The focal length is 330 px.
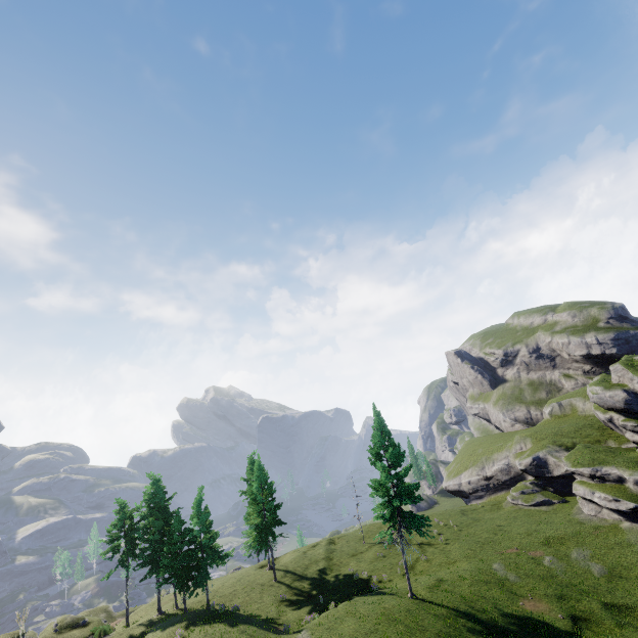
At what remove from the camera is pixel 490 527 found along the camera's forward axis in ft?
125

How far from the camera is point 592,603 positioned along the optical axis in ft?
80.3

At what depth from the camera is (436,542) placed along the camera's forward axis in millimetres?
37666

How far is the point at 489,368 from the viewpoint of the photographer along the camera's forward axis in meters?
76.9

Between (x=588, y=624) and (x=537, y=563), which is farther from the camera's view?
(x=537, y=563)

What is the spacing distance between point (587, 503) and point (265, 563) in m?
40.4

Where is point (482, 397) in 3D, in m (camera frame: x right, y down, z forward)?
(37.24, 17.94, 74.26)

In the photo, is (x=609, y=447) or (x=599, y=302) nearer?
(x=609, y=447)

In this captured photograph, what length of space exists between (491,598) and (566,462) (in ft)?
68.9

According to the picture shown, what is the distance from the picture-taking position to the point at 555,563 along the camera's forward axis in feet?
96.3

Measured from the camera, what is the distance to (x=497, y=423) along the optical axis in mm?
66125

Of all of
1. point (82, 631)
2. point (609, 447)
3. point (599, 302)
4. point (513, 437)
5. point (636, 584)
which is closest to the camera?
point (636, 584)

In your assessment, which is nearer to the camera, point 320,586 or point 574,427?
point 320,586

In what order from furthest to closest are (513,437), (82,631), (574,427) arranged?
(513,437)
(574,427)
(82,631)

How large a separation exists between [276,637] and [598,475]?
1420 inches

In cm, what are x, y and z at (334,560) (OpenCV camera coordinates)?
(192, 2917, 3926)

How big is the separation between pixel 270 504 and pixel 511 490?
33421 mm

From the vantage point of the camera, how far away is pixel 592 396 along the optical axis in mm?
40446

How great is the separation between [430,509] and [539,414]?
32.2 meters

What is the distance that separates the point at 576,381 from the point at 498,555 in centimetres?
4236

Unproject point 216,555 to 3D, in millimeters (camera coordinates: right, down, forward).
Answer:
(-10416, 24049, 33185)

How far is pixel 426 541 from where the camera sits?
1515 inches

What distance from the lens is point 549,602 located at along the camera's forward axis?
81.9ft
